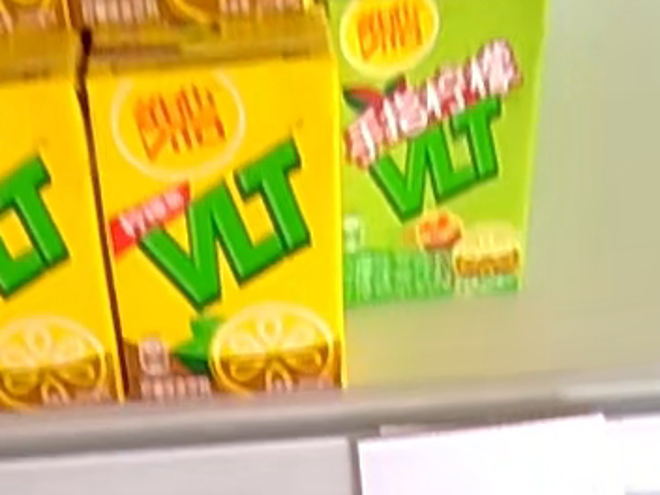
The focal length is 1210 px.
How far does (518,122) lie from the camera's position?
369 millimetres

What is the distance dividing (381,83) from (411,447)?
0.346ft

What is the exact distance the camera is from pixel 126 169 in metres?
0.316

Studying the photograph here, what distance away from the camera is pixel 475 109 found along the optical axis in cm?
36.8

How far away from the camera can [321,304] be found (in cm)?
34.3

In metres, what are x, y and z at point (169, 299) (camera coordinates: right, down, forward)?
(-0.045, 0.015, 0.339)

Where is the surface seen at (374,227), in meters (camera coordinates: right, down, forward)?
(0.013, -0.006, 0.385)

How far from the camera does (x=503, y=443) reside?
0.349 metres

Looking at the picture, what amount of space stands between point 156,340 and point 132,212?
42 millimetres

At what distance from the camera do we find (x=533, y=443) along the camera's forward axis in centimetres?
35.0

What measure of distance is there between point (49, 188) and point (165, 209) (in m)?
0.032

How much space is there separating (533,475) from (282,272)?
9.3cm

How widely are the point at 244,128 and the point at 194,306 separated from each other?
0.187ft

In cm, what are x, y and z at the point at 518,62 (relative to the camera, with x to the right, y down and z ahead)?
(5.4, -5.3, 35.9)

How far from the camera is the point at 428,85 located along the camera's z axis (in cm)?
36.2

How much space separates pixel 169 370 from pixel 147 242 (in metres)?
0.044

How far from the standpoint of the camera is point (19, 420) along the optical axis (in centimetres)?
35.7

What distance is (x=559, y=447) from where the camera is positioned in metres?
0.351
